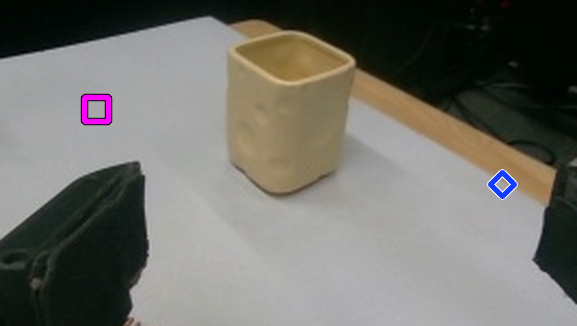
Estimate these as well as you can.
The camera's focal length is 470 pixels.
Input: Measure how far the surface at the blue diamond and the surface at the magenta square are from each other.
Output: About 41.1 cm
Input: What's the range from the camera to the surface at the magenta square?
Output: About 48.9 cm
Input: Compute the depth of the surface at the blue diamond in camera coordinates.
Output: About 43.8 cm
